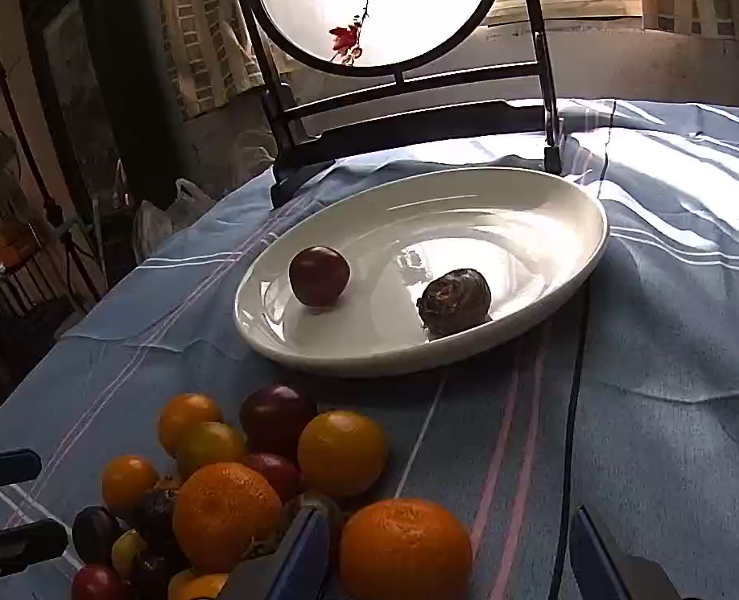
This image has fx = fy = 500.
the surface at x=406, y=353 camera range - 23 cm
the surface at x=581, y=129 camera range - 58 cm
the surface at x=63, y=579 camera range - 21 cm
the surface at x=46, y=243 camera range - 220 cm
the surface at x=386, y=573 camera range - 13 cm
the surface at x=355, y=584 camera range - 14 cm
